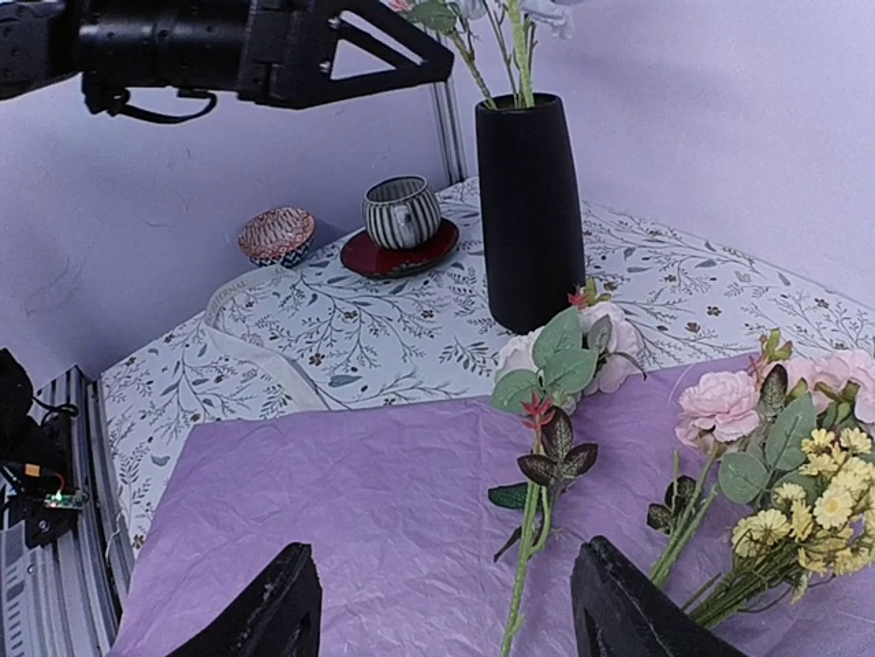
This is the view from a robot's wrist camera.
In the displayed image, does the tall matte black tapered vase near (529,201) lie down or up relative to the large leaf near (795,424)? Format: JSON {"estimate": "up"}
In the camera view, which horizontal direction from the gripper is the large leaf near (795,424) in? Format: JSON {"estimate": "right"}
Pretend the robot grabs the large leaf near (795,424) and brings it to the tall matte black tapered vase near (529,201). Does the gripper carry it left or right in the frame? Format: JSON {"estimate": "left"}
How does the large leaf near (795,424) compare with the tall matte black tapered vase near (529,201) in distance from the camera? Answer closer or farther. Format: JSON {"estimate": "closer"}
